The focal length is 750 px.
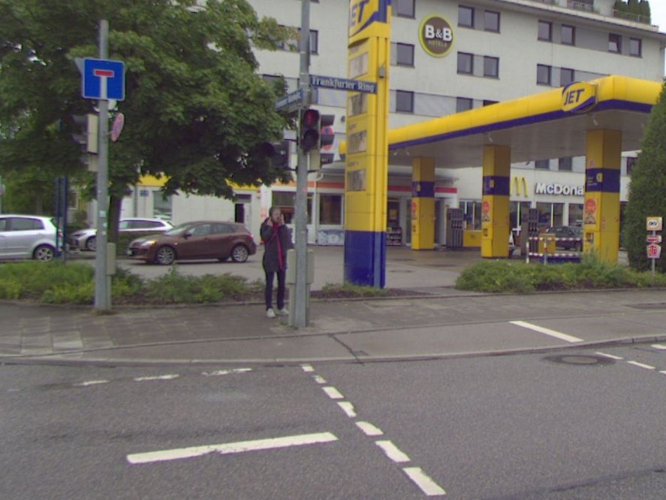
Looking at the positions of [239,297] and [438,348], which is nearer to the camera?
[438,348]

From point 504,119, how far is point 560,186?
24708 mm

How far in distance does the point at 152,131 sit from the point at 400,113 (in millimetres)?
31783

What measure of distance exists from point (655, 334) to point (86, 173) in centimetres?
981

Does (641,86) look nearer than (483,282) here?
No

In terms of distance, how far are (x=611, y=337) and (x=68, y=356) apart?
724 centimetres

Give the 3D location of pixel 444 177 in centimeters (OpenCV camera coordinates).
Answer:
(686, -425, 4511)

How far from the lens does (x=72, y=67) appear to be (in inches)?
523

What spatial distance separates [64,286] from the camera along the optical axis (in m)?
13.2

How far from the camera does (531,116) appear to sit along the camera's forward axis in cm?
2390

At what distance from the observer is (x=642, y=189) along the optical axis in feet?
60.5

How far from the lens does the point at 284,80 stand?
1501cm

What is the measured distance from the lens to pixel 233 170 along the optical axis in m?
14.3

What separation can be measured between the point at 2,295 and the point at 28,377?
6.35 metres

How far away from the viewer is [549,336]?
10.5 meters

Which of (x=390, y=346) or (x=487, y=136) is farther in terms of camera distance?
(x=487, y=136)

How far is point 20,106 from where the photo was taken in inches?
558

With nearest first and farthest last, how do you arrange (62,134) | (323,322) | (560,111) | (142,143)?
1. (323,322)
2. (142,143)
3. (62,134)
4. (560,111)

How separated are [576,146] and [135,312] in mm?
23629

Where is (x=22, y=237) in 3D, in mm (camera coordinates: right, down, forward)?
(-9659, -381, 25041)

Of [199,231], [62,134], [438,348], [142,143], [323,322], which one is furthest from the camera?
[199,231]

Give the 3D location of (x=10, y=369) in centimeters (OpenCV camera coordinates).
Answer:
(-342, 124, 857)

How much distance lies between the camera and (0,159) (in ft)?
47.7
